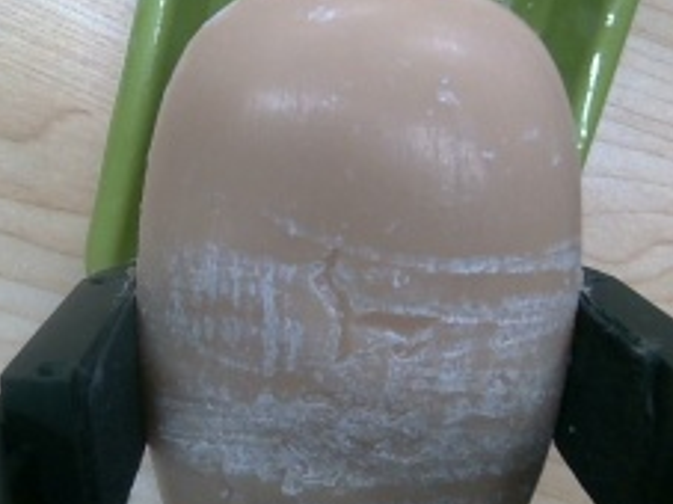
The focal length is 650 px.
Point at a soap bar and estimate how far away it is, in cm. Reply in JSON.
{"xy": [360, 303], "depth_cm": 6.9}
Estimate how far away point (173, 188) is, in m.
0.07
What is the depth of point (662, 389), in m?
0.07
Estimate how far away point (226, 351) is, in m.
0.07
